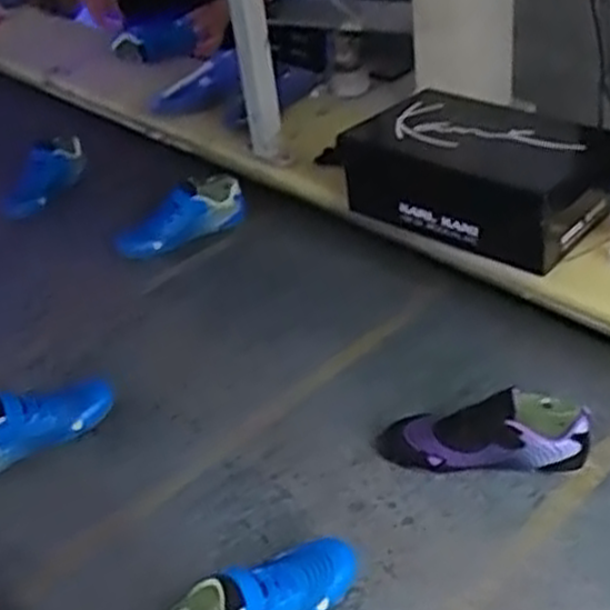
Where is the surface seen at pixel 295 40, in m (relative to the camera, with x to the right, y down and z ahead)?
(-0.032, -0.860, 2.835)

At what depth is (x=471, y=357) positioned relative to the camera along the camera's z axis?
3.719 feet

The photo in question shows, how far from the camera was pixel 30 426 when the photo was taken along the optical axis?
3.388 feet

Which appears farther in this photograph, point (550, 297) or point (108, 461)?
point (550, 297)

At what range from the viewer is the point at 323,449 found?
1.01 metres

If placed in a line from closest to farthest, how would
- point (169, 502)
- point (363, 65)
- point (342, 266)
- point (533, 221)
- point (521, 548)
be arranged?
point (521, 548), point (169, 502), point (533, 221), point (342, 266), point (363, 65)

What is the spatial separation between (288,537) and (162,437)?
8.56 inches

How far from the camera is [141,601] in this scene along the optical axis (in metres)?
0.88

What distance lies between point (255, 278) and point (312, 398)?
1.050 feet

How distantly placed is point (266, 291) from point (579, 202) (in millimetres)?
474

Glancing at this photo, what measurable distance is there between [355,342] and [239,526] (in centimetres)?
33.6

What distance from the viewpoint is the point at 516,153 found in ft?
4.59

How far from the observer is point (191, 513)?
959 mm

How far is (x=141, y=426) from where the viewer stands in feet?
3.55

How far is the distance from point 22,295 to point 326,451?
57.1 cm

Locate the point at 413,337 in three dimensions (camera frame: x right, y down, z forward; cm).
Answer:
(14.8, 4.4, 118.4)

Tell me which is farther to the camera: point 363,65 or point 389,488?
point 363,65

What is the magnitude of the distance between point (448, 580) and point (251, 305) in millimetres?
555

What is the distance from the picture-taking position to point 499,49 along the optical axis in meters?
1.77

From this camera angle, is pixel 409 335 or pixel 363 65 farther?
pixel 363 65

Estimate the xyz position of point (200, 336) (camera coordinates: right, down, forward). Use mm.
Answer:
(-149, 44, 1259)

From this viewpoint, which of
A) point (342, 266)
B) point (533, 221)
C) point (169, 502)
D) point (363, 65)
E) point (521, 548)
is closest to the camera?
point (521, 548)

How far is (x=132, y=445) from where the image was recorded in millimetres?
1053
